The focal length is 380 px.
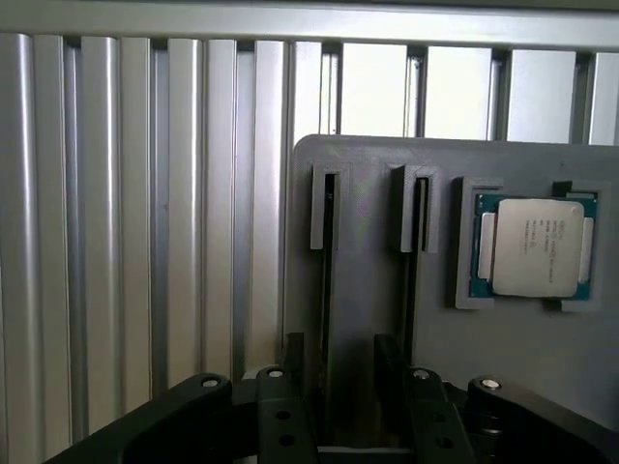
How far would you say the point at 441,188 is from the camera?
0.563ft

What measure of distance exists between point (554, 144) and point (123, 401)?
242mm

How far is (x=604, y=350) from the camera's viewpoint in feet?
0.59

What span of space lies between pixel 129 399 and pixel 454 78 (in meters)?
0.22

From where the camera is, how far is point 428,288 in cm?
17.6

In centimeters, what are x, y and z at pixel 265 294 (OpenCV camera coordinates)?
(-2.1, 2.8, 18.4)

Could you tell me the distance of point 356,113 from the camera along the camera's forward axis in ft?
0.59

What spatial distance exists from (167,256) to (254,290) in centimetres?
4.6

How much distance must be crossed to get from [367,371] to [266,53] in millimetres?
157

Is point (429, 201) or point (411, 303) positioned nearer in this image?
point (429, 201)

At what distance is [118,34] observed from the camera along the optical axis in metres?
0.18

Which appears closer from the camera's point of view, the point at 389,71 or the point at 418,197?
the point at 418,197

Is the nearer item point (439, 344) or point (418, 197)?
point (418, 197)

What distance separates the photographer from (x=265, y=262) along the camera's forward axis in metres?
0.18

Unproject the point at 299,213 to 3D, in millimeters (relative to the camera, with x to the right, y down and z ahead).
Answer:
(-4, -11, 177)

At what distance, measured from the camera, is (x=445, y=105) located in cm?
17.9

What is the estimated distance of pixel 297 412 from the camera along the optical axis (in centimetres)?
8.6
